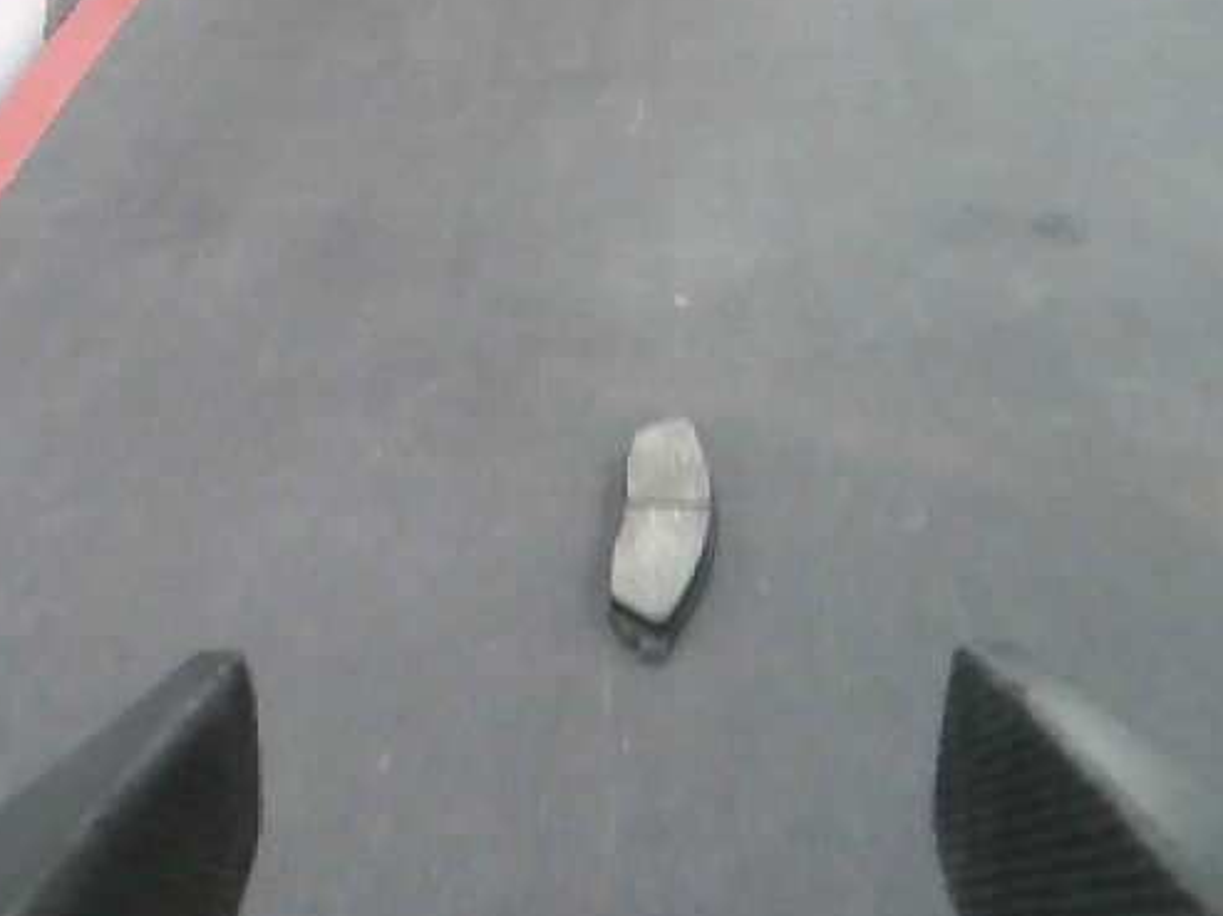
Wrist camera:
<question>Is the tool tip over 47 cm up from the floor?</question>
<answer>No.</answer>
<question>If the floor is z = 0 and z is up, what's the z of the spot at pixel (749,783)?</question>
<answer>0.0 cm.</answer>
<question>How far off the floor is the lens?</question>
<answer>34.9 cm.</answer>
